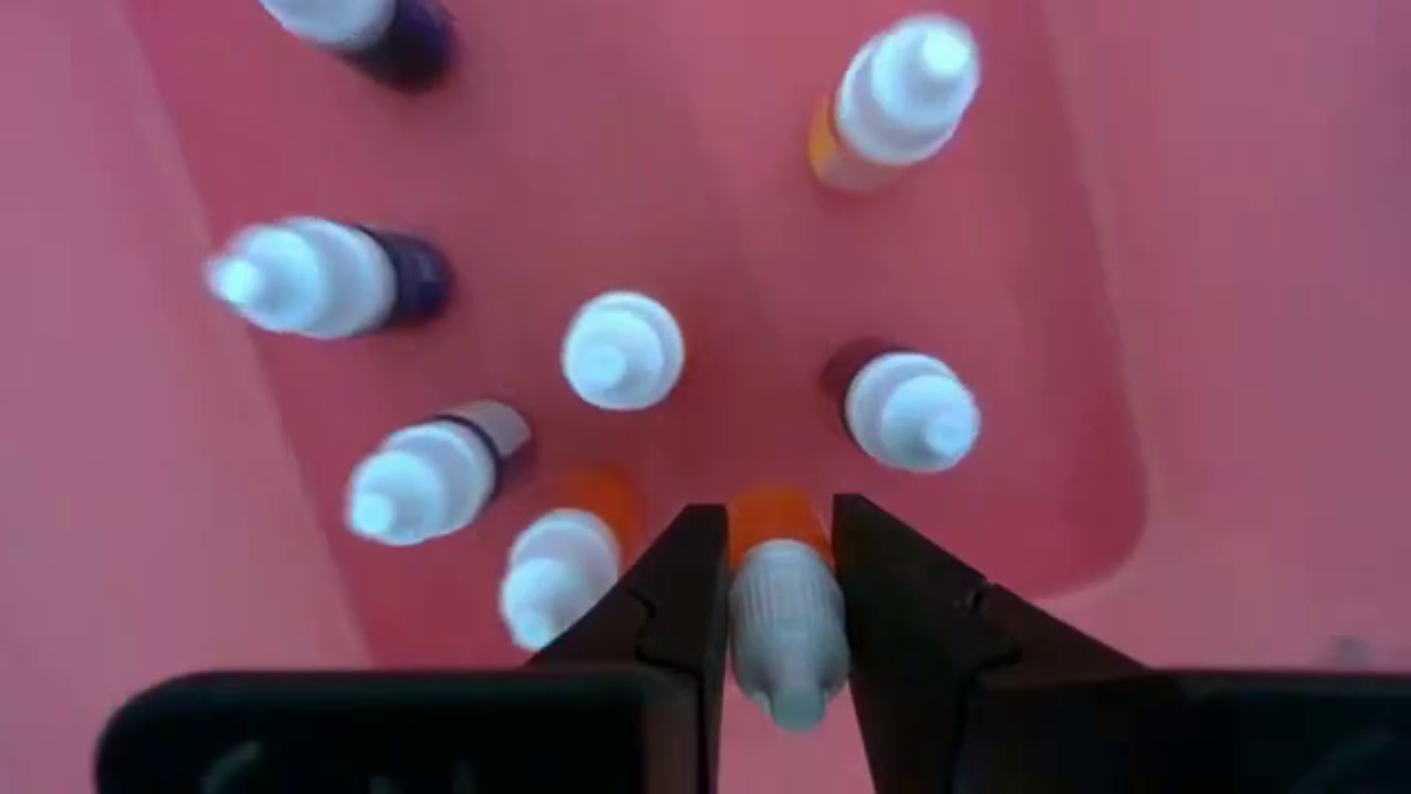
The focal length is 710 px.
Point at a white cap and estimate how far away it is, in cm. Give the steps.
Pixel: (625, 345)
Opposite edges: (563, 350), (682, 350)
Size in the image = 682 - 563 = 119 px
Real size ≈ 1.7 cm
Distance = focal length · real size / size in the image = 710 · 1.7 / 119 = 10.1 cm
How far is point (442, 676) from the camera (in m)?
0.035
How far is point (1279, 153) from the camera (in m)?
0.132
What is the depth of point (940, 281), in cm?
13.6
